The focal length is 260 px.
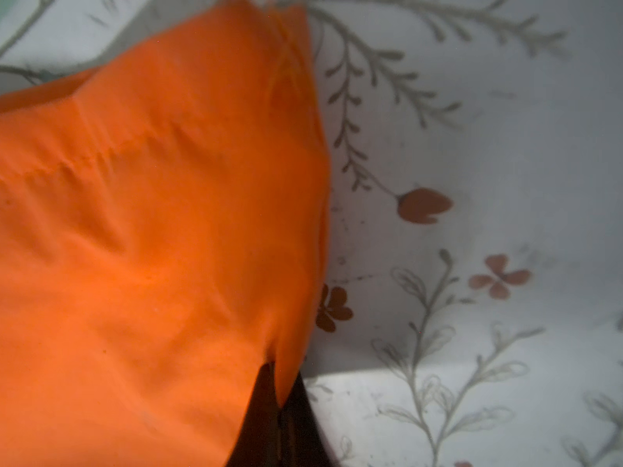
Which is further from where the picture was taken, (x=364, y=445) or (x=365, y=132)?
(x=364, y=445)

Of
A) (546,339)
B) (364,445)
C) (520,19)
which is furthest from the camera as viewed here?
(364,445)

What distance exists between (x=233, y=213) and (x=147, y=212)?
26 mm

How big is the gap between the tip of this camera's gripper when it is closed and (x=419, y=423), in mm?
50

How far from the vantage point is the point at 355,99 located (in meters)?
0.063

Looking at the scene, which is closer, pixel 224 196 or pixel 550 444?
pixel 224 196

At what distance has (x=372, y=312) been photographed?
0.084 meters

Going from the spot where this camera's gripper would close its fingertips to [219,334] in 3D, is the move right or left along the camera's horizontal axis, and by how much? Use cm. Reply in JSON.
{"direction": "left", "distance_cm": 2.3}

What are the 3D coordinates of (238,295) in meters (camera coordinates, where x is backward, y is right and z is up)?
(-0.084, -0.024, -0.019)

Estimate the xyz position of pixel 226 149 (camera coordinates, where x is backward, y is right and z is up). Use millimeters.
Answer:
(-67, -23, 21)

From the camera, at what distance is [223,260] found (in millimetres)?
78

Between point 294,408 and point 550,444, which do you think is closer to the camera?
point 294,408

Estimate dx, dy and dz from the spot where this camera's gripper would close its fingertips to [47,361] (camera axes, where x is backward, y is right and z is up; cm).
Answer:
(-0.3, -10.0, -0.1)

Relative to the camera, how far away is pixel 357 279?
0.080 metres

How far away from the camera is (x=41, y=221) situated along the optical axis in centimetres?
7.4

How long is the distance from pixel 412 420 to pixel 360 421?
0.059ft

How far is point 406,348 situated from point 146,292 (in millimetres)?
87

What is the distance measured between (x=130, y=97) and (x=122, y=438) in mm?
136

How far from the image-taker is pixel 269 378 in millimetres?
82

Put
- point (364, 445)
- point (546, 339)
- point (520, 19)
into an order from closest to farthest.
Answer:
point (520, 19), point (546, 339), point (364, 445)

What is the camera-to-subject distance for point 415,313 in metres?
0.082

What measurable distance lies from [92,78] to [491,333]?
131mm

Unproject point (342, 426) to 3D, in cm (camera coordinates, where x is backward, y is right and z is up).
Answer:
(-10.5, 1.1, -7.0)

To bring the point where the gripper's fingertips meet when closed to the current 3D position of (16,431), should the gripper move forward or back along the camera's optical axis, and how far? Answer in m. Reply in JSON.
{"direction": "forward", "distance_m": 0.021}

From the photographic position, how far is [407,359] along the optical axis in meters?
0.088

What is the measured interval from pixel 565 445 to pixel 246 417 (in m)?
0.101

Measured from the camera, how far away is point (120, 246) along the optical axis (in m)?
0.075
